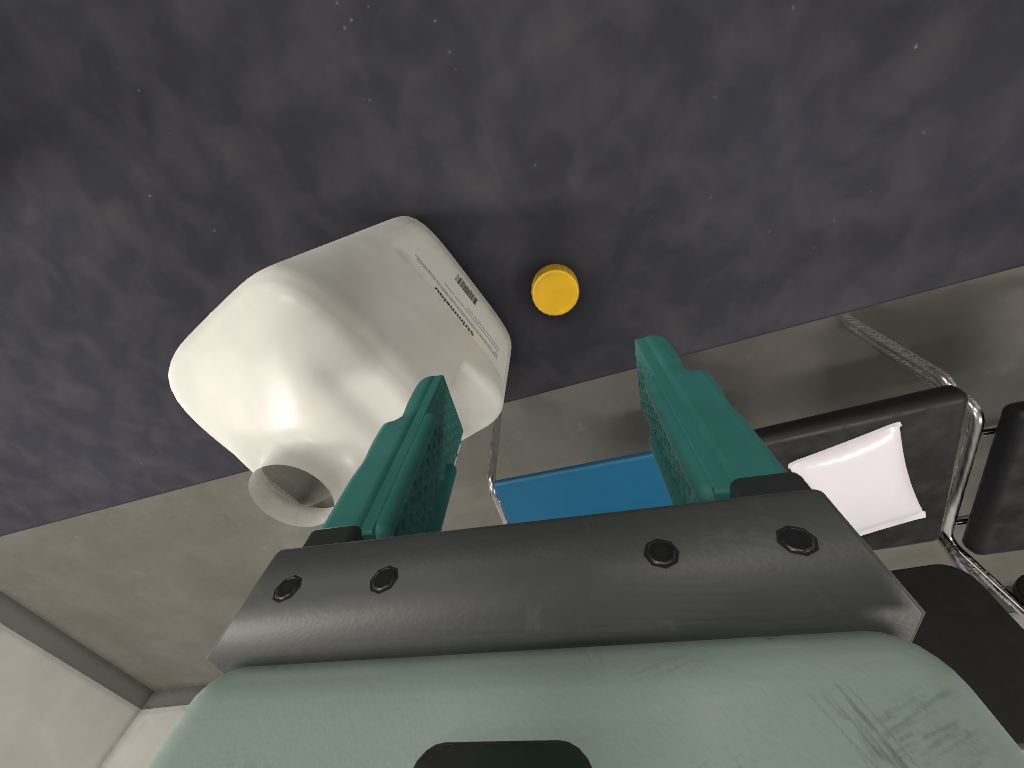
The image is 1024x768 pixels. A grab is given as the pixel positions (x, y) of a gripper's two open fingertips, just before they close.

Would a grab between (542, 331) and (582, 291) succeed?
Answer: No

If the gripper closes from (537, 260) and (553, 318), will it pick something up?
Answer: Yes

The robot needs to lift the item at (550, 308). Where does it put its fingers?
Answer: [[531, 268], [576, 307]]

